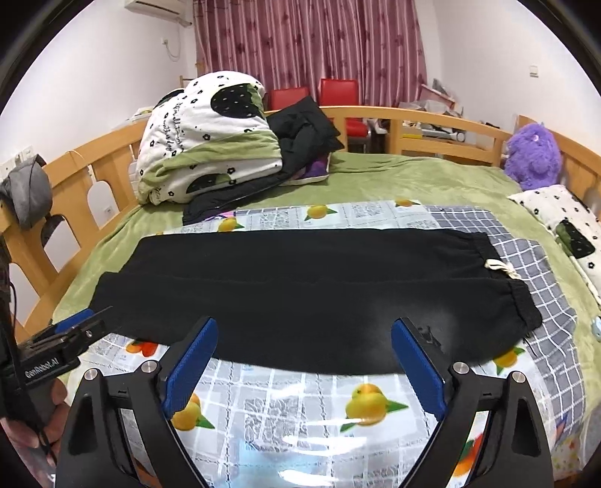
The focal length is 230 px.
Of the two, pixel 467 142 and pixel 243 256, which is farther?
pixel 467 142

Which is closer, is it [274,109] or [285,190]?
[285,190]

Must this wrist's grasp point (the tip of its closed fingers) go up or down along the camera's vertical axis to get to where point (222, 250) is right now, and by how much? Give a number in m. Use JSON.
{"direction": "up", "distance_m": 0.050}

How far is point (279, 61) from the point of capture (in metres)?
1.681

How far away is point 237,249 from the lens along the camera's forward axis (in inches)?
19.78

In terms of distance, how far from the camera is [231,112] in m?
0.600

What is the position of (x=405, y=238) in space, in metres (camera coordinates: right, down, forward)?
(0.220, -0.038, 0.474)

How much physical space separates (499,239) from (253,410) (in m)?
0.638

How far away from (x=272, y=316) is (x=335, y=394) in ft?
0.487

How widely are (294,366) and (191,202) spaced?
65.3 centimetres

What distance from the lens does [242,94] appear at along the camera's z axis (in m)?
0.612

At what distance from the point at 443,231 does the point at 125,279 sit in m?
0.757

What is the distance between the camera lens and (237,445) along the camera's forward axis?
0.205 meters

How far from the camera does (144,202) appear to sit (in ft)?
2.603

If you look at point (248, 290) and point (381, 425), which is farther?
point (248, 290)

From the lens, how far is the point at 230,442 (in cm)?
20.6

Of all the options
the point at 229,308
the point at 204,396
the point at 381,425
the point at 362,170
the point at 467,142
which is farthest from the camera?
the point at 467,142

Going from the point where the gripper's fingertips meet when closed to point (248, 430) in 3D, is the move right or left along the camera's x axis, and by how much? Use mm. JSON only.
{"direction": "left", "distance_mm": 71}

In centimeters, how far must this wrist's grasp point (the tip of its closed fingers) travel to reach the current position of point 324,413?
19.2

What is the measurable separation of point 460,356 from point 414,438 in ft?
0.440

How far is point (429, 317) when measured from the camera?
31.0cm

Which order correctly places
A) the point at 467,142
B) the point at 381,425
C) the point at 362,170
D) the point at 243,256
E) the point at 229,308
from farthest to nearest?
1. the point at 467,142
2. the point at 362,170
3. the point at 243,256
4. the point at 229,308
5. the point at 381,425

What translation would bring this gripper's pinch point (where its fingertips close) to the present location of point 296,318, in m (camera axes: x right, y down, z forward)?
(-0.014, 0.056, 0.203)

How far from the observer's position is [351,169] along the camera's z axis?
2.860ft

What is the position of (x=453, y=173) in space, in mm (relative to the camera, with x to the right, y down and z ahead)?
(670, -370, 842)

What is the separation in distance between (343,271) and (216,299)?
234 mm

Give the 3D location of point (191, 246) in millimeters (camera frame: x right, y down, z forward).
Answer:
(-281, -24, 523)
